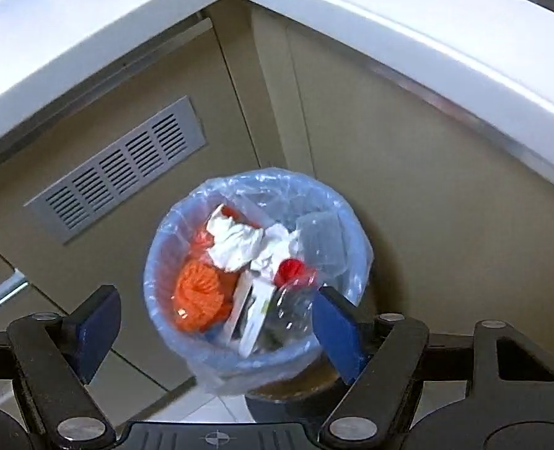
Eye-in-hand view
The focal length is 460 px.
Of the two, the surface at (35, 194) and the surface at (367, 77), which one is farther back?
surface at (35, 194)
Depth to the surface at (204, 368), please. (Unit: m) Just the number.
0.448
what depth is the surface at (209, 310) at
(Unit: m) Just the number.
0.492
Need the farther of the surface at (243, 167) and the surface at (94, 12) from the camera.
surface at (243, 167)
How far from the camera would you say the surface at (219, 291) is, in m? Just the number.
0.502
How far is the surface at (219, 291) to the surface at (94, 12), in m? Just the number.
0.325
